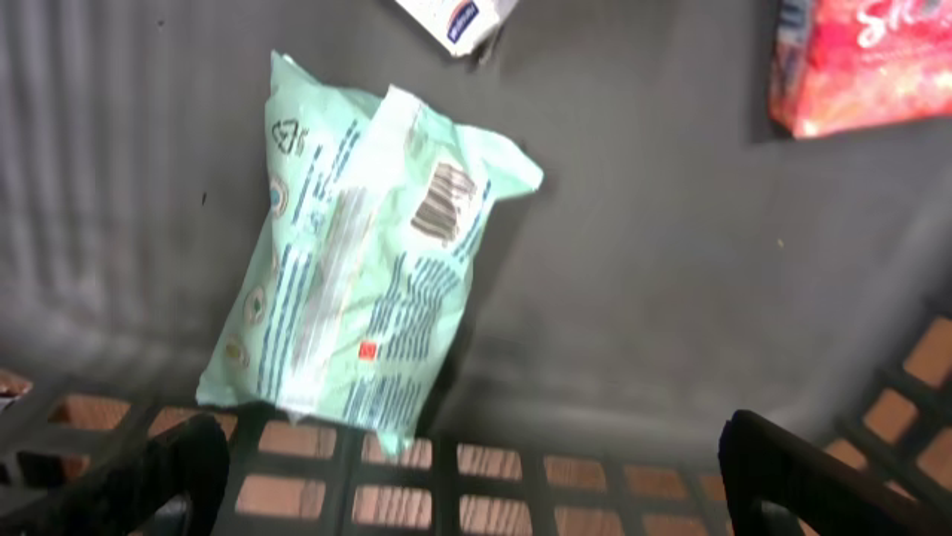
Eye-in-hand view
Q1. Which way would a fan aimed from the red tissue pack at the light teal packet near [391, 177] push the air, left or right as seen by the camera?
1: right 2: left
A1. 2

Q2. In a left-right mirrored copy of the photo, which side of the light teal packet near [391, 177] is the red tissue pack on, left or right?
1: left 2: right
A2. 1

